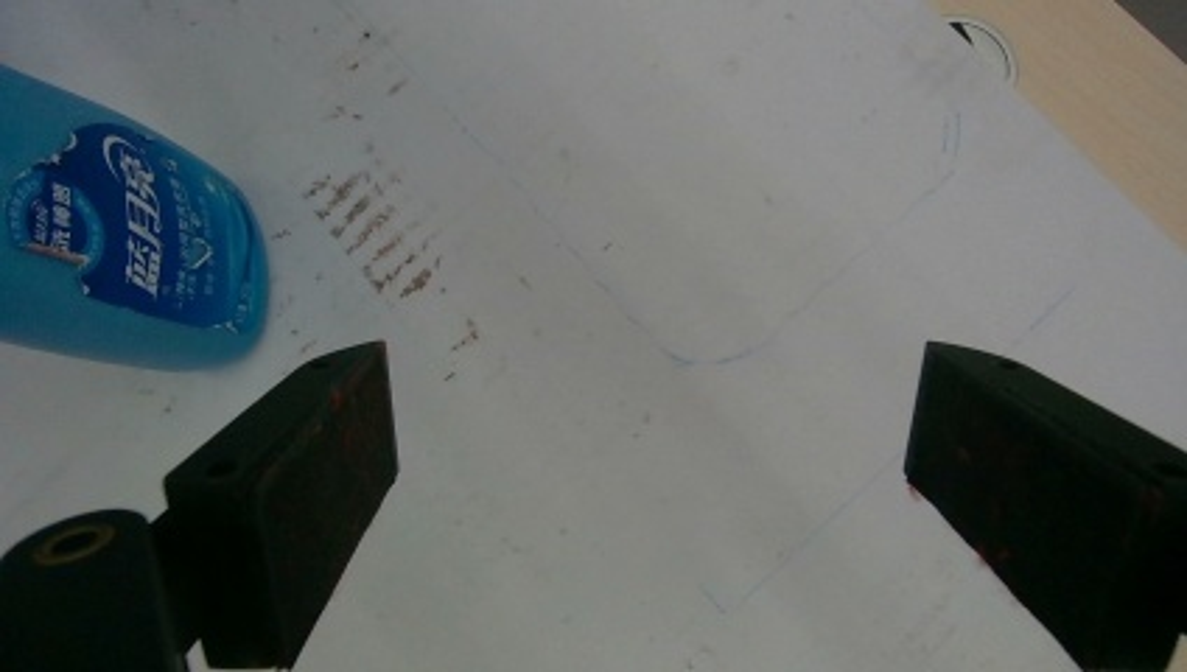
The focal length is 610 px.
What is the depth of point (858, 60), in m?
0.307
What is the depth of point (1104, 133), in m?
0.313
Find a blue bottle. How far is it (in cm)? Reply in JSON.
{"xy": [132, 267], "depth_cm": 21.1}
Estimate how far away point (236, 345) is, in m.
0.276
